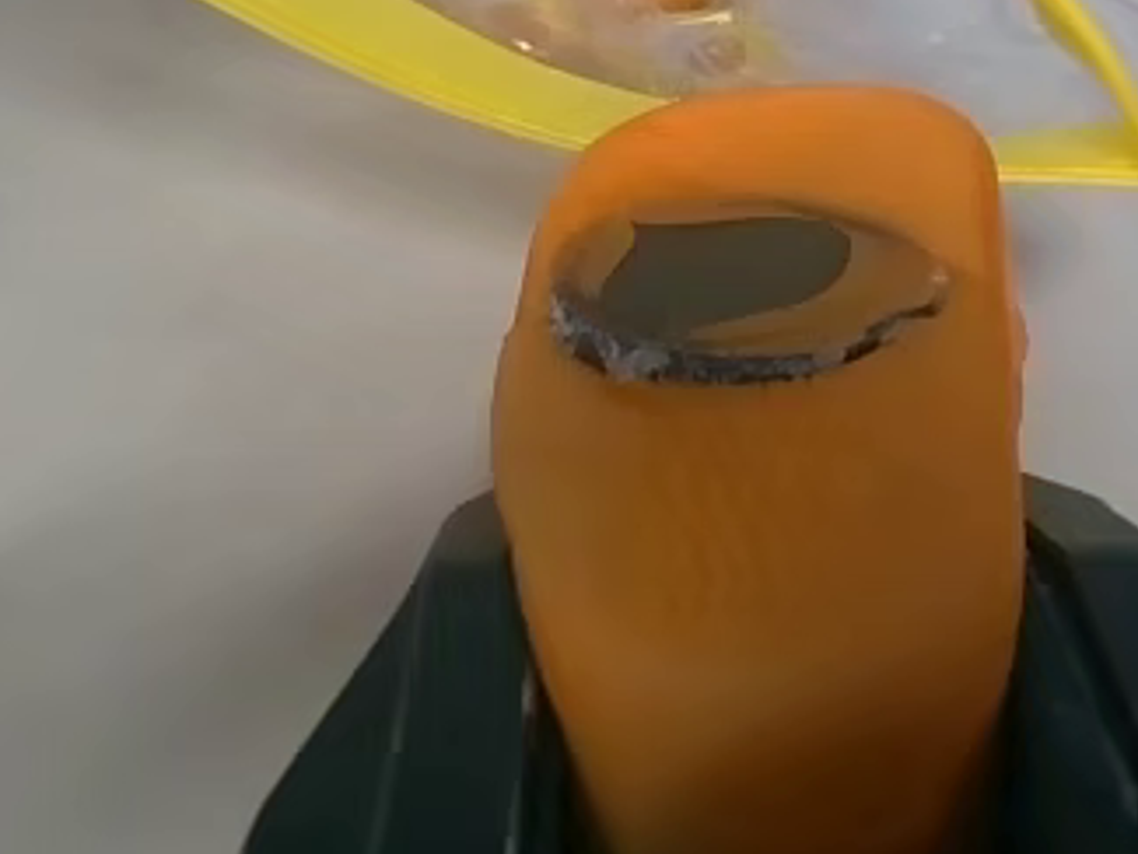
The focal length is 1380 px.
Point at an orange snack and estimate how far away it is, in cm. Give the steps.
Position in the image: (761, 358)
Opposite edges: (523, 596), (1020, 596)
Apparent span = 1020 − 523 = 497 px
Physical span ≈ 2.4 cm
Depth = focal length × physical span / apparent span = 1380 × 2.4 / 497 = 6.7 cm
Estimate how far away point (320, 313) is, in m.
0.137
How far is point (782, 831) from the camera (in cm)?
6.2
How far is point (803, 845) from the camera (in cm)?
6.3
